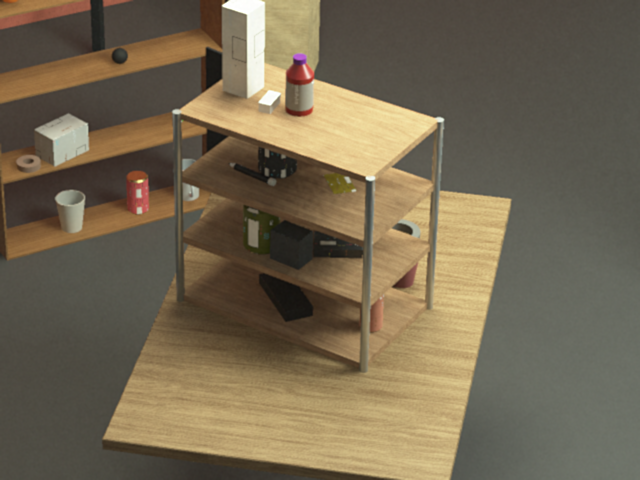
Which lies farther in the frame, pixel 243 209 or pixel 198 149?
pixel 198 149

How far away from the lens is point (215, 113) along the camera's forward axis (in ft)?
15.94

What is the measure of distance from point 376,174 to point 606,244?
2.09m

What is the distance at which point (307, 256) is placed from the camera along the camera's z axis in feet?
16.21

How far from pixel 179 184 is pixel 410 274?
615mm

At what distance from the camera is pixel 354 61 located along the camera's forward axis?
297.13 inches

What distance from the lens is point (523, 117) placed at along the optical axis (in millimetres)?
7244

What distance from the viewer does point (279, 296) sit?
5.08 meters

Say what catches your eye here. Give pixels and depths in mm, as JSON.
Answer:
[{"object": "block", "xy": [269, 102], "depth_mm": 4856}]

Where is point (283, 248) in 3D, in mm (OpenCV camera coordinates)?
(-83, 19, 4925)

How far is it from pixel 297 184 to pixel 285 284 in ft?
1.00

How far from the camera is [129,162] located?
6.96 m

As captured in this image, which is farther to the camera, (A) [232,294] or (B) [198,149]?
(B) [198,149]

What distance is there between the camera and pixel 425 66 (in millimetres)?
7527

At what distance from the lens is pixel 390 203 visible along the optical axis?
4.87m

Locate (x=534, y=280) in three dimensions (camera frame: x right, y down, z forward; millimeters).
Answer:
(635, 120, 6440)

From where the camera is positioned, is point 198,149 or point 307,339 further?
point 198,149

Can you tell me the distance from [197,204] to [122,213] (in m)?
0.23
